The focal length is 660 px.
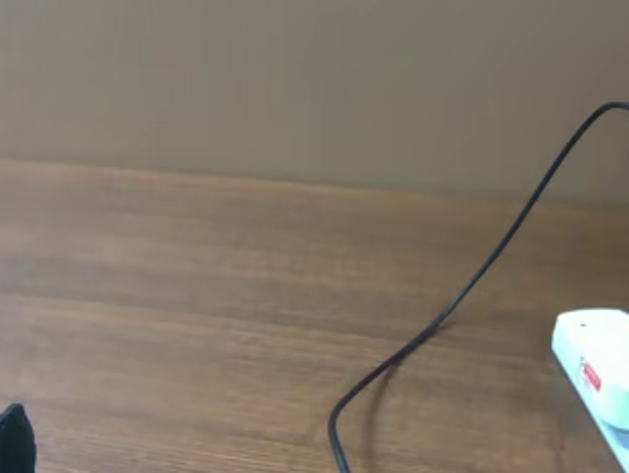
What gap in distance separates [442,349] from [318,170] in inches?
10.97

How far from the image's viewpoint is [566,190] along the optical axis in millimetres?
605

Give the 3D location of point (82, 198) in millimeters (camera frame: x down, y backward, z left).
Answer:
(-35, -615, 211)

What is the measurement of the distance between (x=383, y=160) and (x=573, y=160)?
175 millimetres

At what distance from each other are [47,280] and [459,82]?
373 millimetres

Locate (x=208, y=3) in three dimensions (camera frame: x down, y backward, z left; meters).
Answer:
(-0.210, -0.590, 0.094)

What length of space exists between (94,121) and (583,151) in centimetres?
47.4

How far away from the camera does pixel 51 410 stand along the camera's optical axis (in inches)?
14.64

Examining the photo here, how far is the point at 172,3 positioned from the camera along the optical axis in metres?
0.60

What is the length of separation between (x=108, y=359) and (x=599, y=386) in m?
0.28

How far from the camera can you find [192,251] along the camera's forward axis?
525mm

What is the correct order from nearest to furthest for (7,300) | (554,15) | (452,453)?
(452,453), (7,300), (554,15)

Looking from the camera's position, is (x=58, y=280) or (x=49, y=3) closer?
(x=58, y=280)

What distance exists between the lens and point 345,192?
620 mm

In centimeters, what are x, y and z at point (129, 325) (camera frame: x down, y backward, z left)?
(5.7, -44.0, 12.0)

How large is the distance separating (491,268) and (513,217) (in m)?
0.10

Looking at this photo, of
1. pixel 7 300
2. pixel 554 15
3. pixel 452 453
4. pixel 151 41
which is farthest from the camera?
pixel 151 41

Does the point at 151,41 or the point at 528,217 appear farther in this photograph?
the point at 151,41

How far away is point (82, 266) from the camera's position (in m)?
0.51

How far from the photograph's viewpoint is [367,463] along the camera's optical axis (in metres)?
0.33

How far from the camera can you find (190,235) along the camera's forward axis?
549mm

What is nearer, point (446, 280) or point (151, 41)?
point (446, 280)

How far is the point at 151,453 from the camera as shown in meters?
0.34
